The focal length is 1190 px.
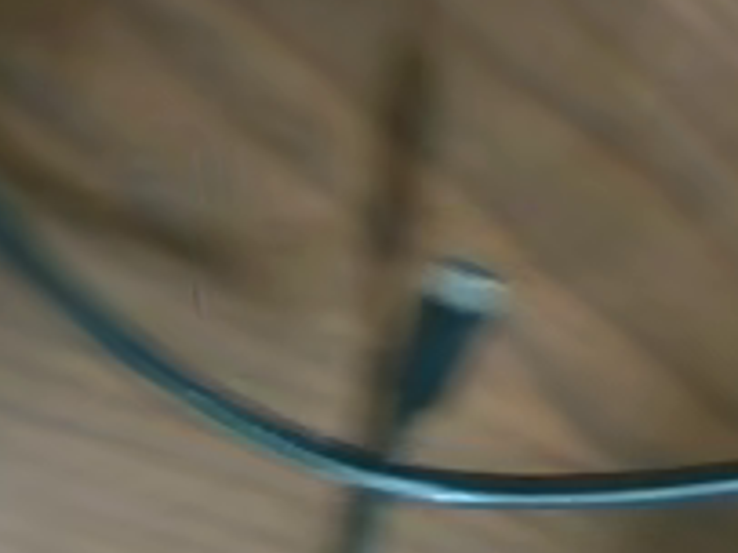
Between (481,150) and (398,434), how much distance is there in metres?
0.049

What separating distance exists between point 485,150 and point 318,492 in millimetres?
62

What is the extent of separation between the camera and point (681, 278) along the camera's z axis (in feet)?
0.738

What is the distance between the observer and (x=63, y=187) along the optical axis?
0.520 feet

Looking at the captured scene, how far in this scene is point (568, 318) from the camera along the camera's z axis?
212 millimetres

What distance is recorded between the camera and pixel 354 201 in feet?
0.598

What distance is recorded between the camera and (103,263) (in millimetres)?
164

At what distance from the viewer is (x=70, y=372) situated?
0.165 meters

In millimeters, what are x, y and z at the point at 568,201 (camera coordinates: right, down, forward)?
(35, -13, 205)

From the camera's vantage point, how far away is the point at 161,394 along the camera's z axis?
0.173 m

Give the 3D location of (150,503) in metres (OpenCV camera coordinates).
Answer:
(-0.032, 0.034, 0.177)

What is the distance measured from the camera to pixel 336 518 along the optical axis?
0.195 m

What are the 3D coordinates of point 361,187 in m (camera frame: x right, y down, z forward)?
(-0.001, -0.014, 0.182)

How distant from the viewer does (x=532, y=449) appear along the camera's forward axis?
0.707ft
